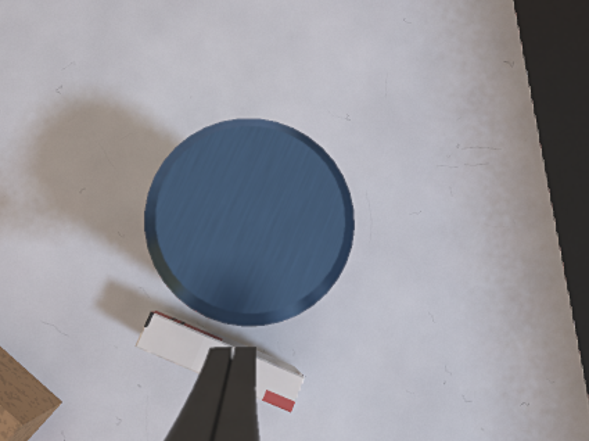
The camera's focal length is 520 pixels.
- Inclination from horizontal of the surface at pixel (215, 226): 0°
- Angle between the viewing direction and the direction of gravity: 12°
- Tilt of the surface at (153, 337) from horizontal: 0°
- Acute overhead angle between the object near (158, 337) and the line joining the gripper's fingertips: 23°
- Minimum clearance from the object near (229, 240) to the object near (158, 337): 0.4 in
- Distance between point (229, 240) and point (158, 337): 3.6 in
